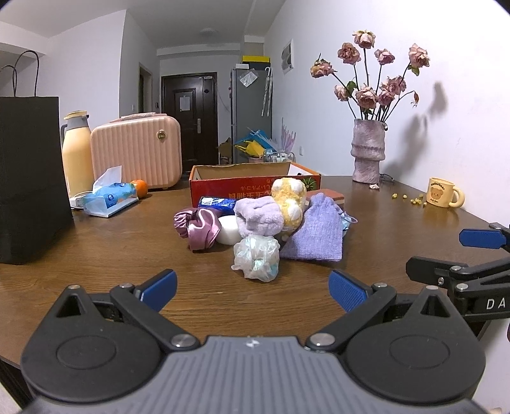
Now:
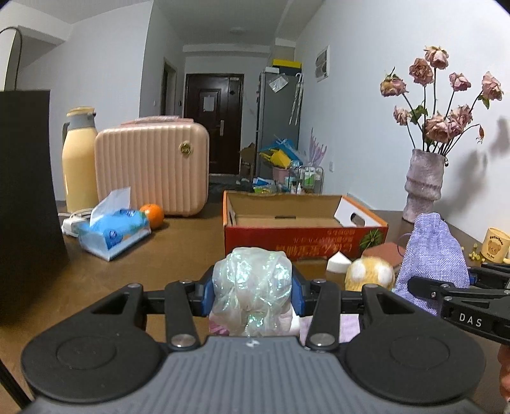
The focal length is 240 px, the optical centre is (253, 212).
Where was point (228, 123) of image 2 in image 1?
[204, 120]
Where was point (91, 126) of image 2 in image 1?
[86, 126]
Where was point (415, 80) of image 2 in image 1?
[344, 61]
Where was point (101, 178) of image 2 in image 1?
[96, 165]
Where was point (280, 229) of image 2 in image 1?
[230, 180]
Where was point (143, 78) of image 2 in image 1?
[121, 84]
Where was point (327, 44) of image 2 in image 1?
[290, 38]
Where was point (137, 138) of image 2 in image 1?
[123, 131]
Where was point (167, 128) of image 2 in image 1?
[146, 121]
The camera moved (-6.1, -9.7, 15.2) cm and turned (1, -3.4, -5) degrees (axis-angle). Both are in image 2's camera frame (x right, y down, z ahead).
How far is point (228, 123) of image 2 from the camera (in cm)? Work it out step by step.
Match in image 1: (204, 120)
Lens distortion: too large to triangulate
Depth by eye: about 457.5 cm
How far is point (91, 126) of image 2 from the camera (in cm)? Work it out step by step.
Match in image 1: (86, 126)
Lens distortion: too large to triangulate
Depth by eye: about 53.9 cm
